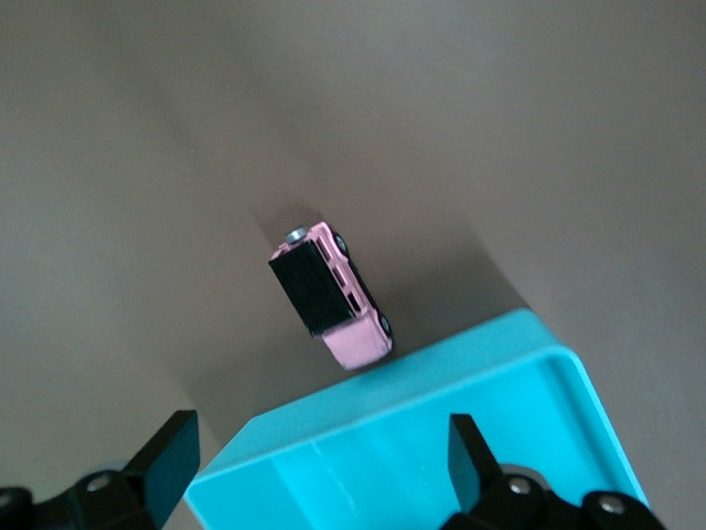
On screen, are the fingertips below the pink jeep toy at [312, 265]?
yes
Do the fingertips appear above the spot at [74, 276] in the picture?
no
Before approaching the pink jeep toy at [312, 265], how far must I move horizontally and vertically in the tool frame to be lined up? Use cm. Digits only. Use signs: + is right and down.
-2.1, -4.1
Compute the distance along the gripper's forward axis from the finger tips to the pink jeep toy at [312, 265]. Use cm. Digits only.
17.5
